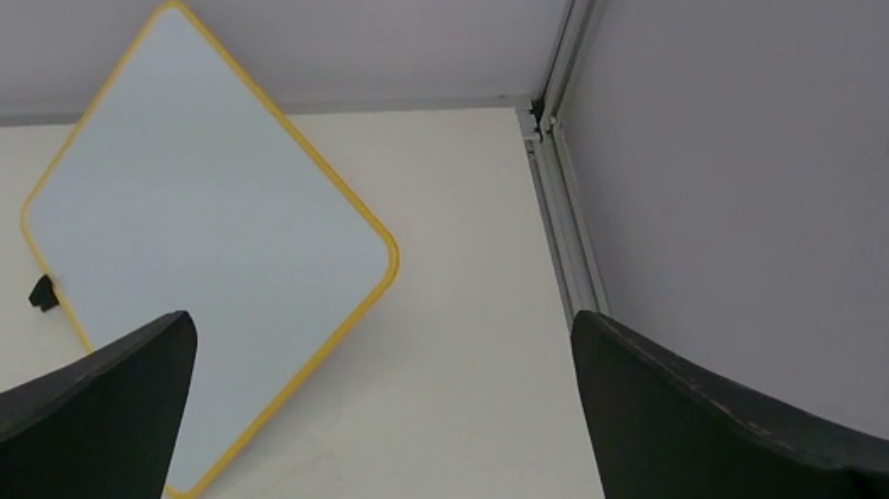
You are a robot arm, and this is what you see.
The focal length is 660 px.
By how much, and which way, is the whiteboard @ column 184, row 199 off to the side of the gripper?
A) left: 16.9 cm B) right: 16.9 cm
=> A
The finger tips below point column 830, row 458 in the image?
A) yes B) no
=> B
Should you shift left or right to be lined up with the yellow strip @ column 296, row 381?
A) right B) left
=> B
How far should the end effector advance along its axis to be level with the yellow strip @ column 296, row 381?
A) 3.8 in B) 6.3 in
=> B
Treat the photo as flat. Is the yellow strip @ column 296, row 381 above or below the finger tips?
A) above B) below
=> B
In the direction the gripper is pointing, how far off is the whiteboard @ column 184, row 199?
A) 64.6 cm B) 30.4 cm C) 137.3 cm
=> B
